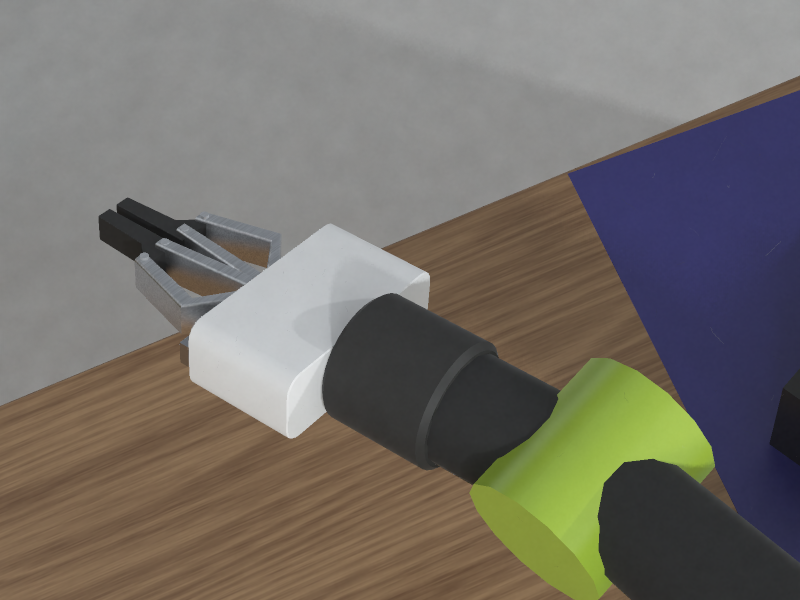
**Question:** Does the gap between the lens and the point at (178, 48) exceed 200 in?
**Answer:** nope

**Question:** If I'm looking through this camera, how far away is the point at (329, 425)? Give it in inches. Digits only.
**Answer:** 39.7

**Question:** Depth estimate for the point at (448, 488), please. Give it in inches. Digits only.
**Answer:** 38.7

